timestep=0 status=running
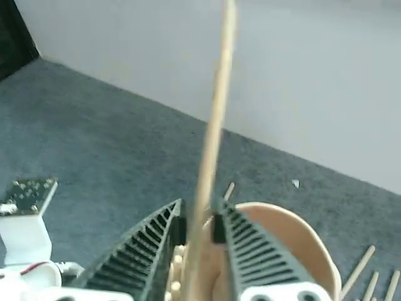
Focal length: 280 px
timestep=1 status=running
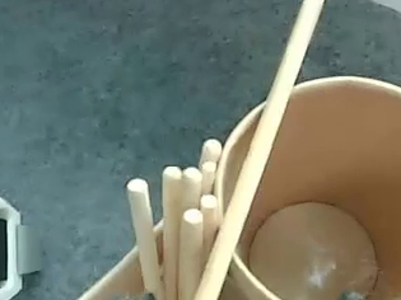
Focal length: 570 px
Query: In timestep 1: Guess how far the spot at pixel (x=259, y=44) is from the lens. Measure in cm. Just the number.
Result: 44.4
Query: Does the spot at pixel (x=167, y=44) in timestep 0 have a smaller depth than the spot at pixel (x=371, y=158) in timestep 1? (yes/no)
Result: No.
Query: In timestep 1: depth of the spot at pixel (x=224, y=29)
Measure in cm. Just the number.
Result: 45.2
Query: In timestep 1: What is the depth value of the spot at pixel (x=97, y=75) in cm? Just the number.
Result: 43.1
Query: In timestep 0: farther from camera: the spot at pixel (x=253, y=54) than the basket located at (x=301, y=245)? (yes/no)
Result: Yes.
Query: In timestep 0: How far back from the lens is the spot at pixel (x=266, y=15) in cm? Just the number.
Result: 31.9
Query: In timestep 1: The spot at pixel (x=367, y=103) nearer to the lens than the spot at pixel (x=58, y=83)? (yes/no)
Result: Yes.
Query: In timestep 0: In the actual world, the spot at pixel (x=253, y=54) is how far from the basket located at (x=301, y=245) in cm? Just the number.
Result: 26.2
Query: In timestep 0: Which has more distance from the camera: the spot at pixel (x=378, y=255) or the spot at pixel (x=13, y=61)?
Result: spot at pixel (x=13, y=61)
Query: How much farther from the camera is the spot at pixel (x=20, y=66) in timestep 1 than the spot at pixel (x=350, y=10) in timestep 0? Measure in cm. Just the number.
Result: 16.3
